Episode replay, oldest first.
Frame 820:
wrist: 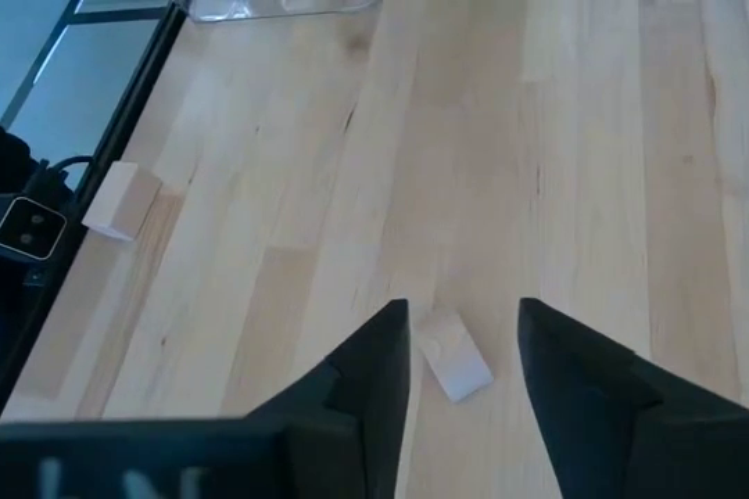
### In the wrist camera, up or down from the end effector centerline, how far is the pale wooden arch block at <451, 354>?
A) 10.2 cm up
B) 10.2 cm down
B

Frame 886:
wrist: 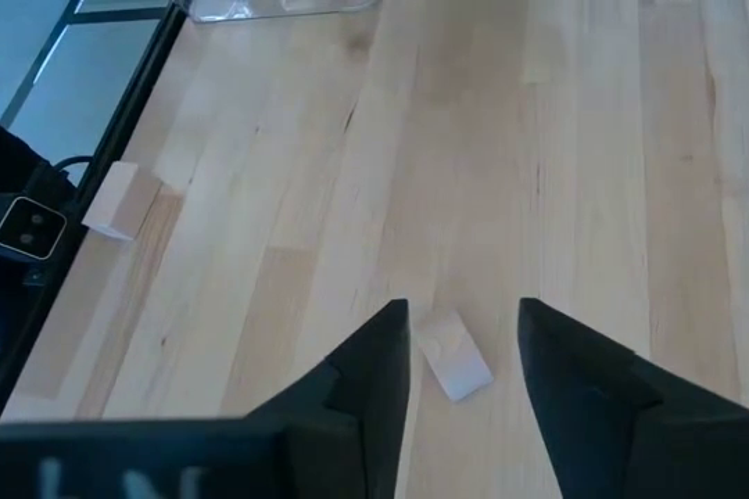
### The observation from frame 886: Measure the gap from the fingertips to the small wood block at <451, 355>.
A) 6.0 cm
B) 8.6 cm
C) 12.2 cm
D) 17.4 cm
D

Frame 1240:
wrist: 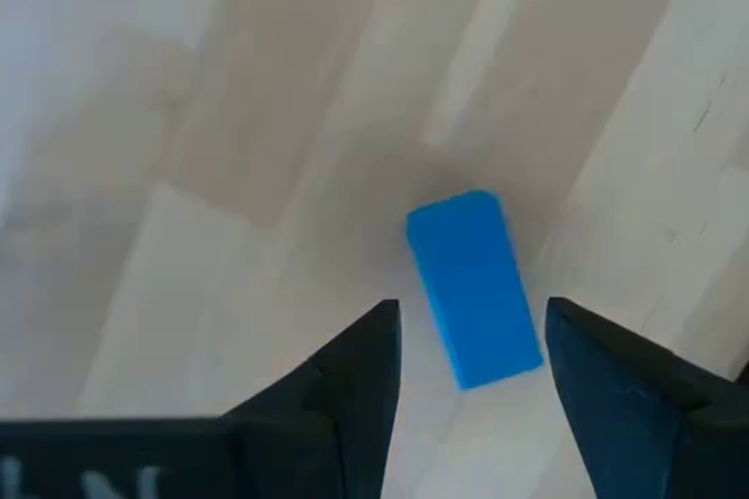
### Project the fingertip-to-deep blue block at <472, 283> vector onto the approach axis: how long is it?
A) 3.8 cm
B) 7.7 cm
A

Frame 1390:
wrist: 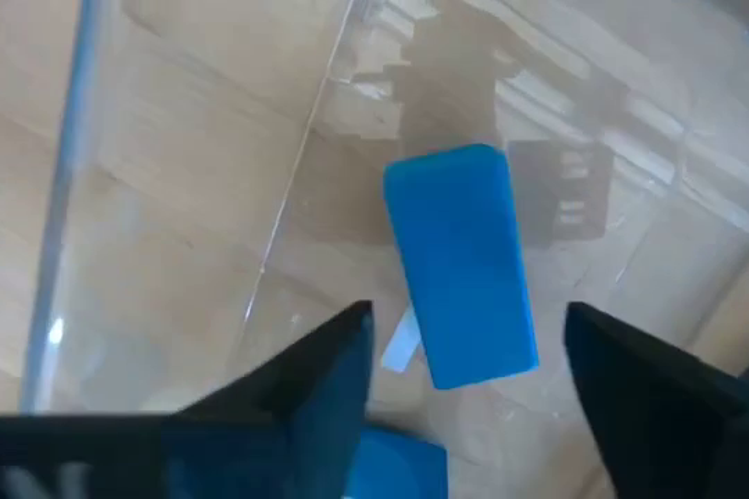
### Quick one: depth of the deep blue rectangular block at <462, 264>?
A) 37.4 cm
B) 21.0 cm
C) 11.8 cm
C

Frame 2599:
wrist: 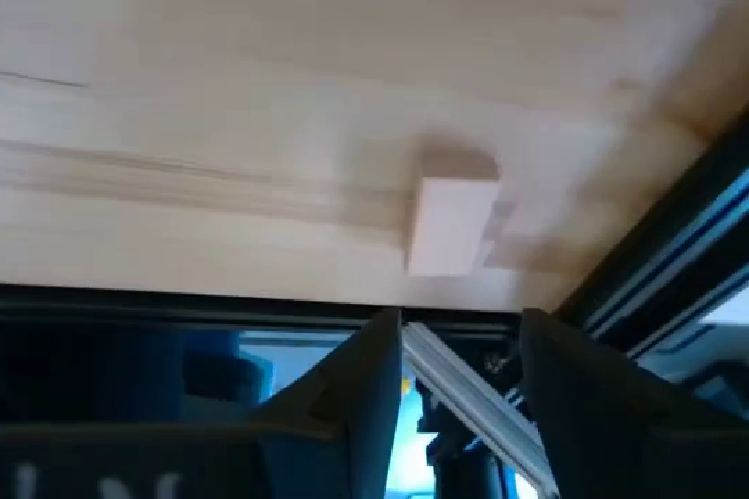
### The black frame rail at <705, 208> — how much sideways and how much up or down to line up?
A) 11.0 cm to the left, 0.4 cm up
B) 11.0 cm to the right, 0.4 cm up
B

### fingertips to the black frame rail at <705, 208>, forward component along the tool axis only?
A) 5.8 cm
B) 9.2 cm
B

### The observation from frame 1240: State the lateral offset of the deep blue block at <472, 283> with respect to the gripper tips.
0.4 cm to the right

